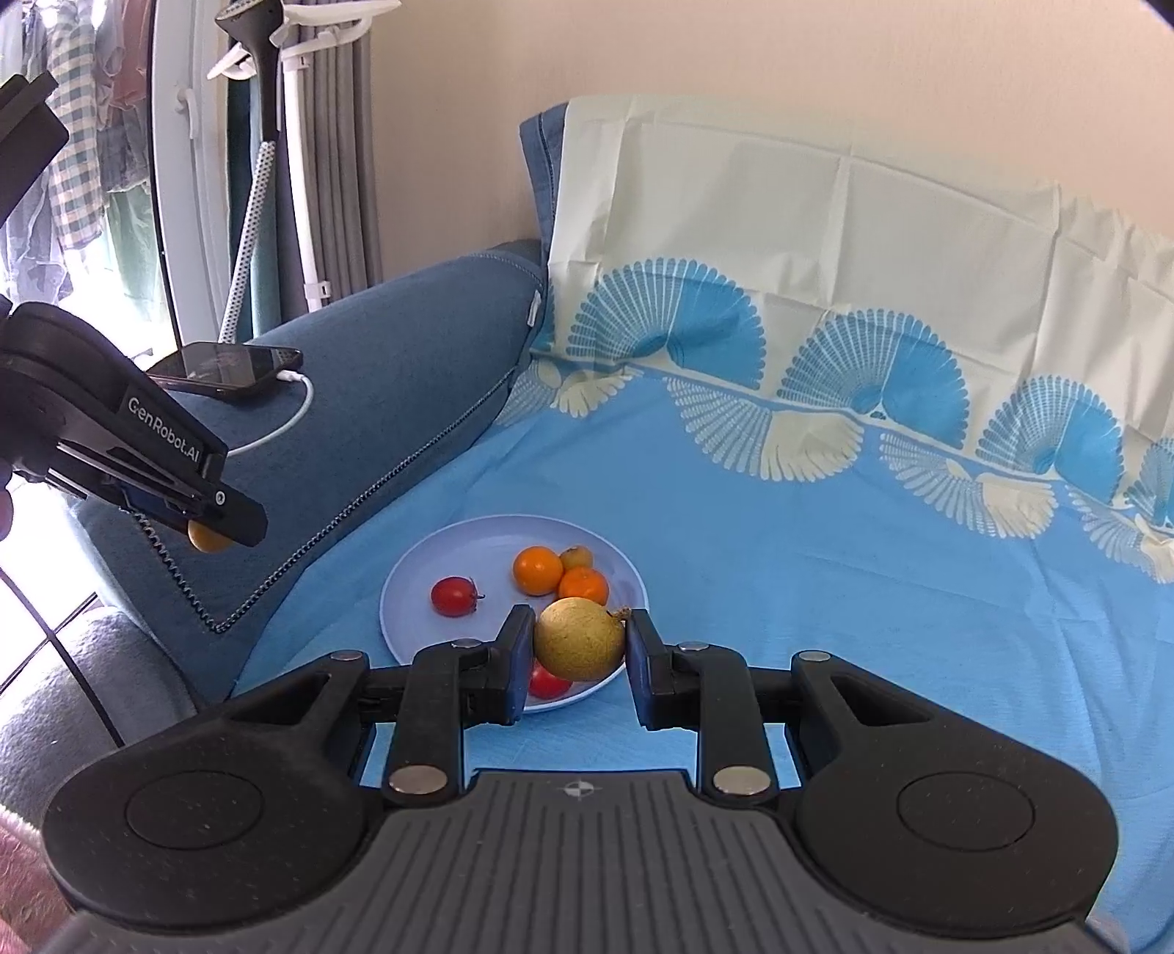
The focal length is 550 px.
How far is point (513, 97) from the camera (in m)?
0.752
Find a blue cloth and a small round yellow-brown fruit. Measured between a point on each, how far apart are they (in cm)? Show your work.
Blue cloth: at (1045, 641), depth ≈ 35.6 cm
Small round yellow-brown fruit: at (577, 634), depth ≈ 12.4 cm
Gap in the image plane ≈ 43.8 cm
Depth gap = 35.6 - 12.4 = 23.2 cm
Distance = √(gap in the image plane² + depth gap²) = √(43.8² + 23.2²) = 49.6 cm
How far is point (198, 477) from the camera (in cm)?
12.8
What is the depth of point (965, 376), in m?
0.575
